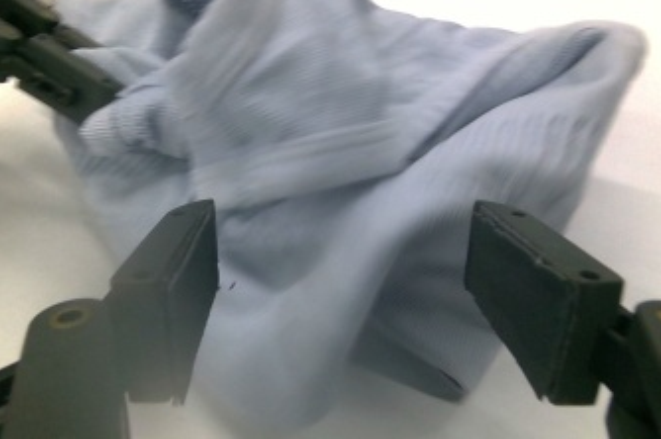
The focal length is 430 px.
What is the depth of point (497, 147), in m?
0.109
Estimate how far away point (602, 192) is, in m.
0.188
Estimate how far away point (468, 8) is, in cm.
29.7
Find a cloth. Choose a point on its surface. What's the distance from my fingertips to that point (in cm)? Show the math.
Where the fingertips would meet: at (338, 226), depth ≈ 11.2 cm
Cloth: at (329, 111), depth ≈ 14.4 cm
Ahead = object depth − fingertip depth = 14.4 − 11.2 = 3.2 cm
Right of the fingertips ≈ 0.0 cm
Down from the fingertips ≈ -3.7 cm
Straight-line distance = √(ahead² + right² + down²) = √(3.2² + 0.0² + (-3.7)²) = 4.9 cm
